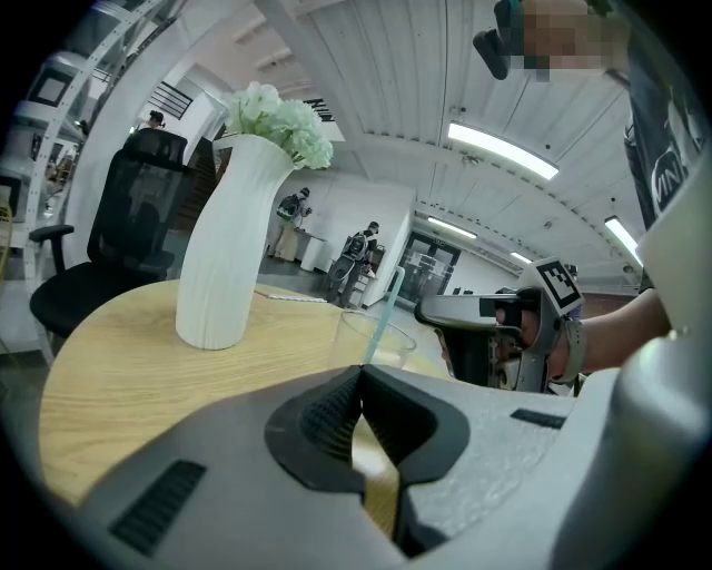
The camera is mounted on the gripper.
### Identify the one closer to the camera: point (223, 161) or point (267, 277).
Of point (223, 161) and point (267, 277), the lower depth value goes to point (267, 277).

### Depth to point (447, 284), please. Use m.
The camera is separated from point (447, 284) by 5.09 m.

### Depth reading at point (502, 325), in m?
The camera is separated from point (502, 325) by 0.14 m.

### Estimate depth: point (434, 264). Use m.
The camera sees point (434, 264) at a depth of 5.20 m.

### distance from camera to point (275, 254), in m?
In this image, the depth of point (275, 254) is roughly 3.60 m.

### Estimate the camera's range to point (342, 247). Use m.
Point (342, 247) has a depth from the camera of 3.63 m.

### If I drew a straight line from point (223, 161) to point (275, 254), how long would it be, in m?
In the real scene, point (223, 161) and point (275, 254) are separated by 3.44 m, point to point.

